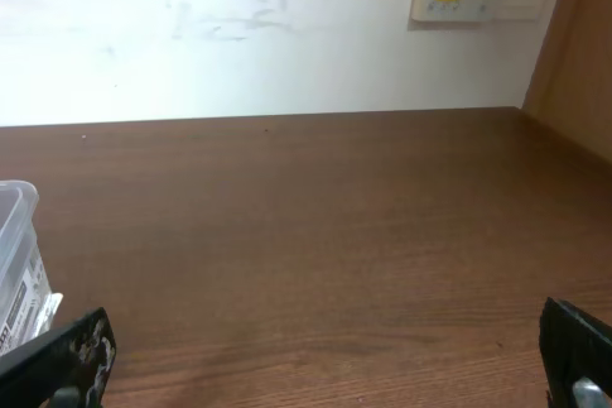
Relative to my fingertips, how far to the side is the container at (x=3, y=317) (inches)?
left: 6.3 in
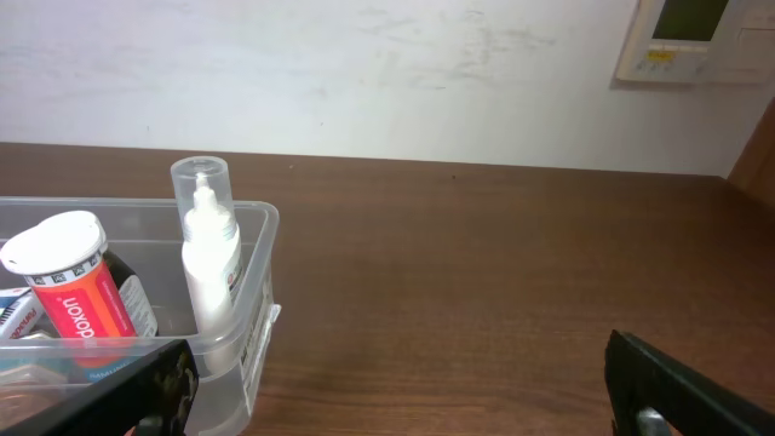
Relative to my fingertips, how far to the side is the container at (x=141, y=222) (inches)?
left: 6.9 in
